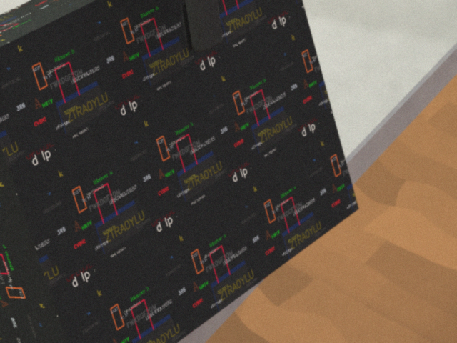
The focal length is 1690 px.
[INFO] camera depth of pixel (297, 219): 0.873 metres
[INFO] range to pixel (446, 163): 1.892 metres
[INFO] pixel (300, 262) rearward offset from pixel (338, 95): 0.755 metres
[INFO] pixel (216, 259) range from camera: 0.826 metres
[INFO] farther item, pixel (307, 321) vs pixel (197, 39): pixel (307, 321)
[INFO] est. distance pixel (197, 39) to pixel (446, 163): 1.152 metres
